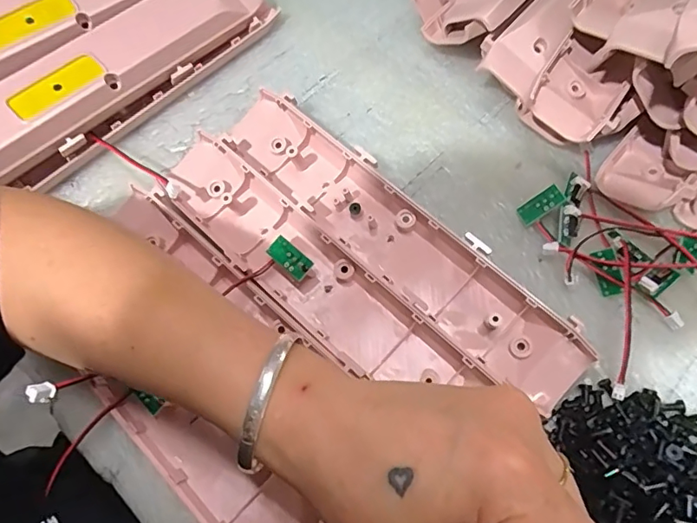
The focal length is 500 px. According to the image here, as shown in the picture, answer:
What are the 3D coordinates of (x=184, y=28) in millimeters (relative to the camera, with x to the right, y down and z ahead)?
(-115, -164, 354)

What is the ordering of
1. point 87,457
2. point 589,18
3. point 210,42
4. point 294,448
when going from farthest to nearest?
point 210,42 → point 589,18 → point 87,457 → point 294,448

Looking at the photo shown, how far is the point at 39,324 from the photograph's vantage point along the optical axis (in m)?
0.211

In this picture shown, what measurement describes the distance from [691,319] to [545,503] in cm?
23.0

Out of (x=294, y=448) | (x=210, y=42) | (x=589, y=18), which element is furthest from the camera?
(x=210, y=42)

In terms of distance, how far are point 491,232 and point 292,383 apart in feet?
0.651

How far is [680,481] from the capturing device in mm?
261

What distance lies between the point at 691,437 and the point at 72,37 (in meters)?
0.468

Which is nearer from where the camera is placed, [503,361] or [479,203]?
[503,361]

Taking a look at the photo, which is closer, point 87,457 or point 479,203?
point 87,457

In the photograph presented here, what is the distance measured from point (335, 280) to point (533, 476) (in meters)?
0.192

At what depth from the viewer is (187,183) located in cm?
34.5

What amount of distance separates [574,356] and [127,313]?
9.44 inches

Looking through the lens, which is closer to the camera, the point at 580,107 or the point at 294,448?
the point at 294,448

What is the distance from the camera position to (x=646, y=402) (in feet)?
0.940

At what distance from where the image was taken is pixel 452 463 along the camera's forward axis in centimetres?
15.3

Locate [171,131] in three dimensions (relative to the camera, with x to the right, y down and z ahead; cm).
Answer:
(-13.1, -9.6, 37.1)

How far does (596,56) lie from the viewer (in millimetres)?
331

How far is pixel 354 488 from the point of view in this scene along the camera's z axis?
6.34 inches

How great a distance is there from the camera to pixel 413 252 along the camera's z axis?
1.076 feet

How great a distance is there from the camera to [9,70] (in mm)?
337

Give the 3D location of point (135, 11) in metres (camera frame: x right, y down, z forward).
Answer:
(-0.155, -0.182, 0.367)

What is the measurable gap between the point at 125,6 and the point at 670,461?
1.488ft
